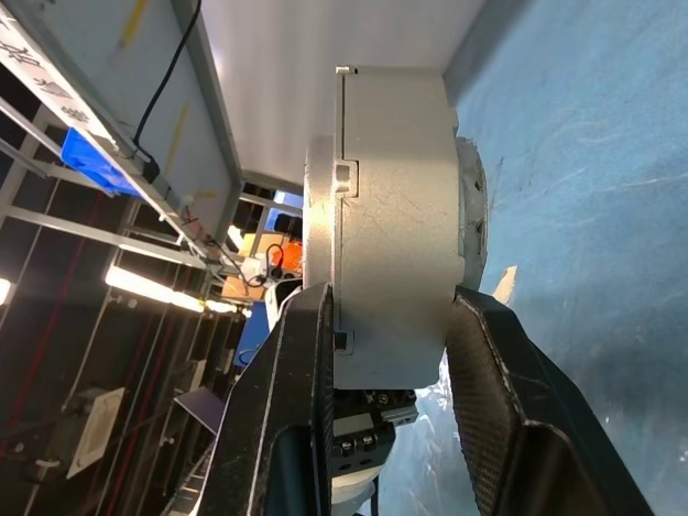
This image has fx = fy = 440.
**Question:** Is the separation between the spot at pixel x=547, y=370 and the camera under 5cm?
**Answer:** nope

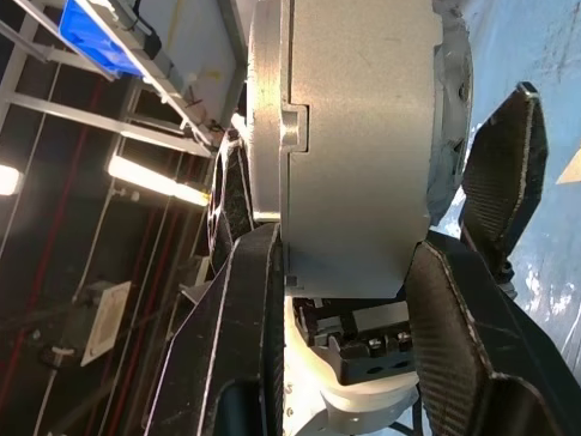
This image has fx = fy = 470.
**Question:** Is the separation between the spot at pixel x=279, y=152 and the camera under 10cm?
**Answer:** yep

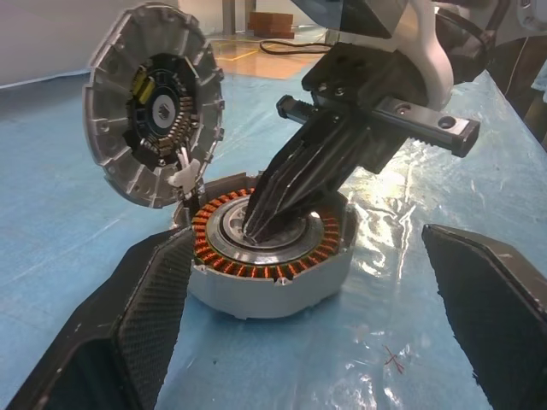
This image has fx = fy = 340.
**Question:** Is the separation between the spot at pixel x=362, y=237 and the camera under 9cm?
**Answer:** nope

